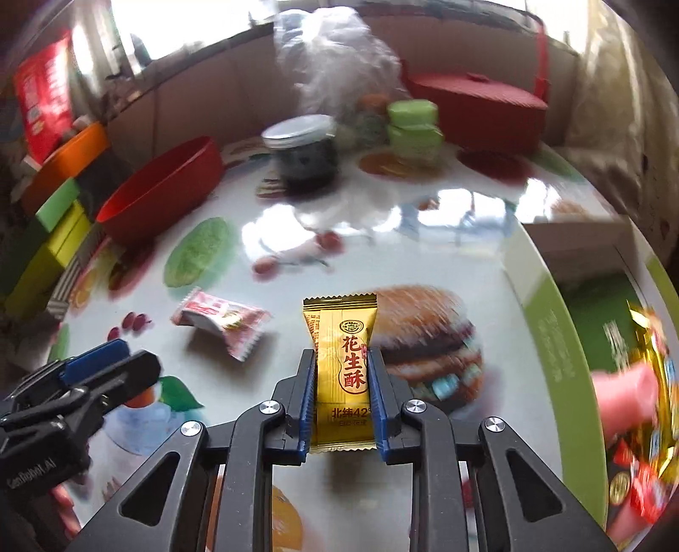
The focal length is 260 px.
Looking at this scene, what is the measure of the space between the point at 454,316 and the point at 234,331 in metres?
0.13

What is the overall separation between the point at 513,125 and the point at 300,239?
0.29 m

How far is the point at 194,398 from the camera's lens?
0.13 metres

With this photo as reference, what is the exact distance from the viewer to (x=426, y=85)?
24.1 centimetres

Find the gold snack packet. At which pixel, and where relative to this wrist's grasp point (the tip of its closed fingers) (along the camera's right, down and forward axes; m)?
[342,361], offset (0.000, -0.005, -0.019)

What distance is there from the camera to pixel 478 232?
6.79 inches

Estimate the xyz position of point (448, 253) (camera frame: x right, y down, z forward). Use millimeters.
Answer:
(75, -24, 166)

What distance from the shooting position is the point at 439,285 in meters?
0.15

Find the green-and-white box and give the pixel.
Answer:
(556, 340)

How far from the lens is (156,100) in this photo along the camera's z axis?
331 millimetres

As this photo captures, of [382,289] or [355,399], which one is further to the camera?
[382,289]

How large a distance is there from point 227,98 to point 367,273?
0.47 meters

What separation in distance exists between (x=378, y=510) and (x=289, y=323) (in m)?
0.12

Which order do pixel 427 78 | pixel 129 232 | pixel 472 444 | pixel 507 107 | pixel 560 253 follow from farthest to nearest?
1. pixel 427 78
2. pixel 129 232
3. pixel 507 107
4. pixel 560 253
5. pixel 472 444

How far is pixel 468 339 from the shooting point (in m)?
0.13

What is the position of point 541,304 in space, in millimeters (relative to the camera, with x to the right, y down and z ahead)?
(106, 8, 106)

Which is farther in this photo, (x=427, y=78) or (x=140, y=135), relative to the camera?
(x=140, y=135)

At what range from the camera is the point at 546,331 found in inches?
4.02

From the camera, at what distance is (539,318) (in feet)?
0.36
